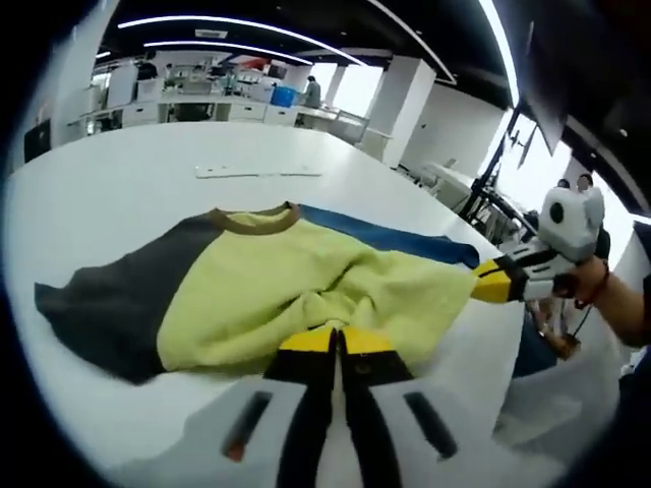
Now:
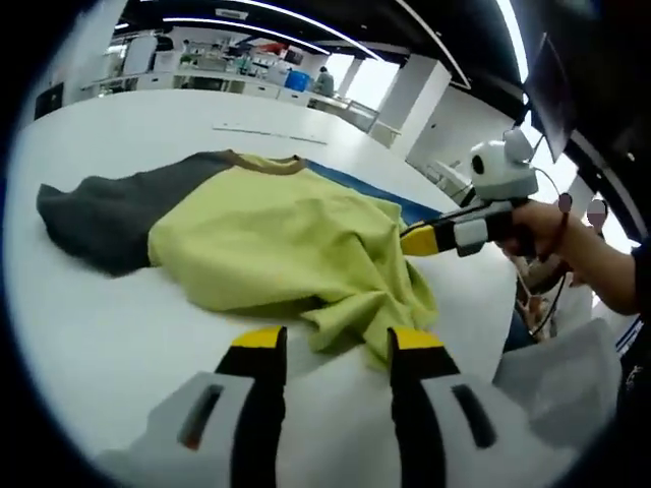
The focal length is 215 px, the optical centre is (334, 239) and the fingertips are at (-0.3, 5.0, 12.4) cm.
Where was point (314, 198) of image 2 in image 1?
[314, 260]
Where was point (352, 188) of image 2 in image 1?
[353, 235]
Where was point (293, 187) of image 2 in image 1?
[289, 248]
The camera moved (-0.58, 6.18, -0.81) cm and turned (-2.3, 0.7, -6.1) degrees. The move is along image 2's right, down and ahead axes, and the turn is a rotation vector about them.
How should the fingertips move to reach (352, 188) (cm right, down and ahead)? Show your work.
In image 1: (353, 235)
Lens distortion: small
With the camera's turn undone = (353, 235) rotated by (2.3, -0.7, 6.1) degrees = (351, 228)
Shift in y = 228 - 188 = 40 px
Pixels from centre = 228 - 239 = -11 px
Depth = (focal length · move down - pixels from centre · move ahead) / shift = (215 · 6.18 - (-11) · (-0.81)) / 40 = (1328.7 - 8.91) / 40 = 1319.79 / 40 = 33.0 cm
Right of the camera ≈ 2.8 cm
Down from the camera ≈ -8.0 cm
From the fingertips = (right, down, depth) - fingertips = (2.8, -8.0, 33.0) - (-0.3, 5.0, 12.4) = (3.1, -13.0, 20.6) cm
Would closing now pinch that exact spot? no
